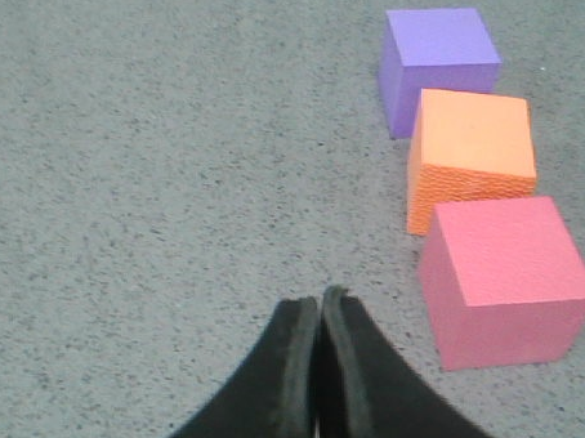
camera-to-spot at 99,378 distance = 0.31 metres
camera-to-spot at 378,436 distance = 0.07 metres
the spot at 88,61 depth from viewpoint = 0.48 metres
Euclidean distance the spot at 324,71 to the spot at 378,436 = 0.42 metres
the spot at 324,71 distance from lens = 0.47 metres
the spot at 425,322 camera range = 0.33 metres
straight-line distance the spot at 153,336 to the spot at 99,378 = 0.03 metres
